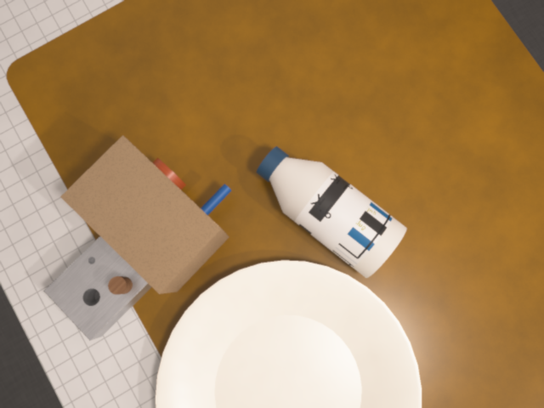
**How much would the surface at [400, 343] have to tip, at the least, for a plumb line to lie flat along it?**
71 deg

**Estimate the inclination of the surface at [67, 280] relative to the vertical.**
90 deg

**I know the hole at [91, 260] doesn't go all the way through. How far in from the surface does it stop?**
0.7 centimeters

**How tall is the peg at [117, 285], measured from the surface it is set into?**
1.9 centimeters

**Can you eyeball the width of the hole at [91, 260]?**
0.6 centimeters

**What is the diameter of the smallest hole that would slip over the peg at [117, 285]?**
1.5 centimeters

